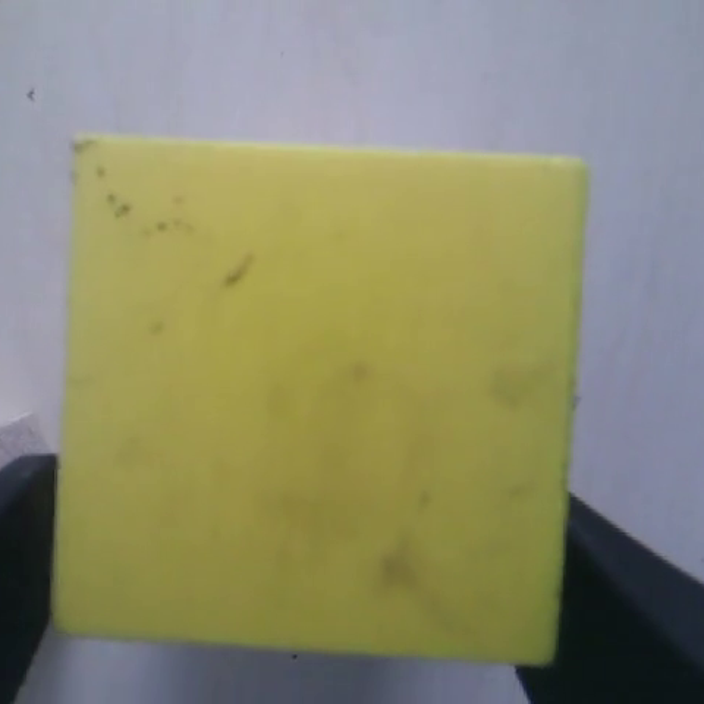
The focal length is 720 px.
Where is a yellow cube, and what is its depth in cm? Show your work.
Position in the image: (324, 338)
Opposite edges: (66, 384), (570, 411)
Apparent size = sqrt((570 - 66)**2 + (411 - 384)**2) = 505 px
Actual size ~ 5.8 cm
Distance from the camera = focal length * actual size / apparent size = 720 * 5.8 / 505 = 8.3 cm
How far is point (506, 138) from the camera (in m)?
0.221
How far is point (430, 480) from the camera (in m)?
0.084
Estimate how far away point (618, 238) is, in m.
0.220
